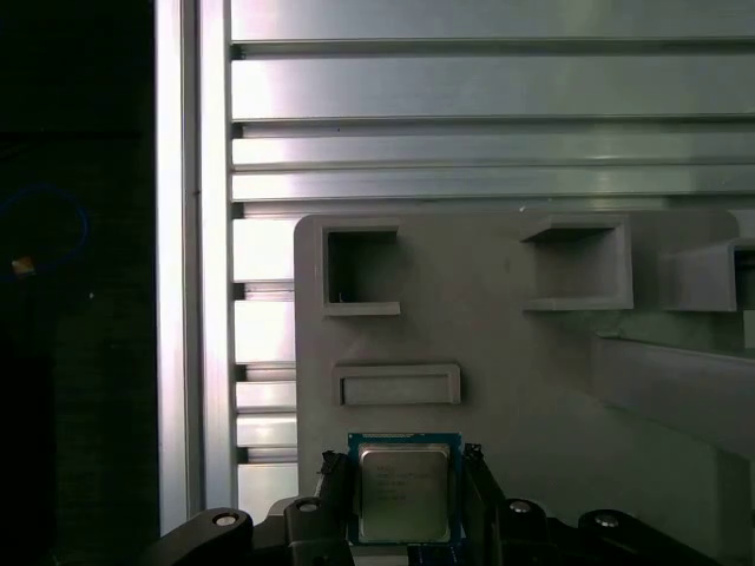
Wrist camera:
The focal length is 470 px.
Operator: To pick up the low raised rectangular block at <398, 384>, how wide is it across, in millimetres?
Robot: My estimate is 18 mm.
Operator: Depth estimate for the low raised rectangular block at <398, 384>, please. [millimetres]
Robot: Approximately 212 mm.
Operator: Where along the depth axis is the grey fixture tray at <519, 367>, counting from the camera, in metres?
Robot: That's 0.223 m.
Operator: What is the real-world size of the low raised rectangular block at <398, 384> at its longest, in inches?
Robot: It comes to about 2.2 in.
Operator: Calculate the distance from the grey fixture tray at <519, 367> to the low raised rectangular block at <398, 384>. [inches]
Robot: Straight line: 2.4 in.
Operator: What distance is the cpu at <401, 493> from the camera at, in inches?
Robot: 5.8 in from the camera.
